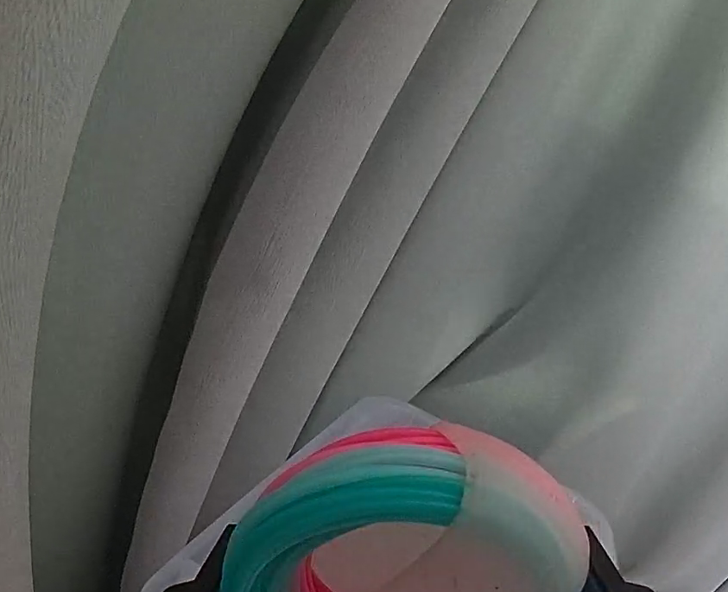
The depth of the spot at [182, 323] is 0.33 metres.
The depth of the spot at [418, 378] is 0.45 metres.
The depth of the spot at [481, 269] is 0.42 metres.
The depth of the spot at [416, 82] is 0.32 metres.
